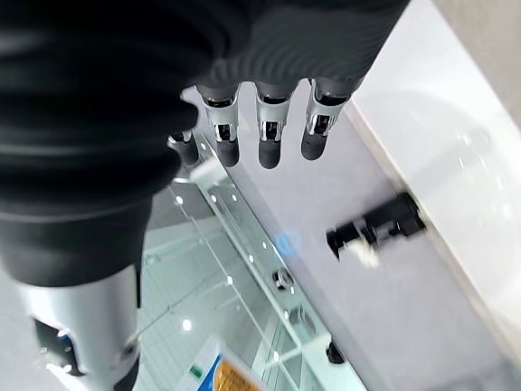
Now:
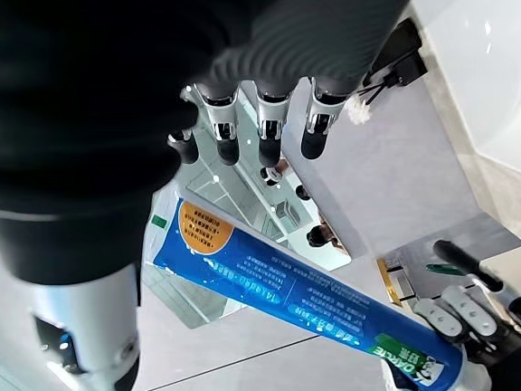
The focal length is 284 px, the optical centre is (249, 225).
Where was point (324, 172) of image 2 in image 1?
[340, 305]
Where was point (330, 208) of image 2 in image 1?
[347, 343]
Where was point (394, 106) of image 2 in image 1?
[401, 252]
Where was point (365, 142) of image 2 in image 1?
[378, 281]
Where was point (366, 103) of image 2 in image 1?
[374, 250]
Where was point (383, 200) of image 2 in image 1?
[402, 338]
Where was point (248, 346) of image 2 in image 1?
out of view
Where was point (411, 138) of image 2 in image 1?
[421, 280]
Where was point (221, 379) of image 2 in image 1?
out of view
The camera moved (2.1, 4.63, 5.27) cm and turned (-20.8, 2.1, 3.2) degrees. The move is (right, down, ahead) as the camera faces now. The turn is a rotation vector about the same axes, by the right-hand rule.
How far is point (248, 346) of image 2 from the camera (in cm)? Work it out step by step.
In image 1: out of view, so can't triangulate
Depth by eye ≈ 87.5 cm
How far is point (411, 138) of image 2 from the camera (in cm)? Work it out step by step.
In image 1: (421, 280)
Lens distortion: small
With the camera's turn undone = (421, 280) rotated by (20.8, -2.1, -3.2) degrees = (407, 166)
Shift in y = 166 - 138 = 28 px
Pixels from centre = 166 - 225 = -59 px
Depth = (focal length · move down - pixels from centre · move ahead) / shift = (284 · 4.63 - (-59) · 5.27) / 28 = (1314.92 - (-310.93)) / 28 = 1625.85 / 28 = 58.1 cm
